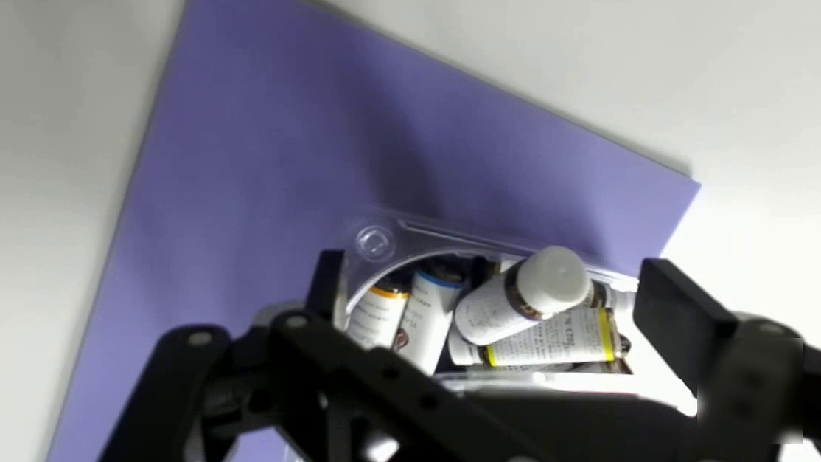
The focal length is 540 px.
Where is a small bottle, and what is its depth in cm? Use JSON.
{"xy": [545, 285], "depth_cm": 20.6}
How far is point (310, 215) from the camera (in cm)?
26.5
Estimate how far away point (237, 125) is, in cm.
24.9
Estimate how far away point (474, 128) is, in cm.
26.1
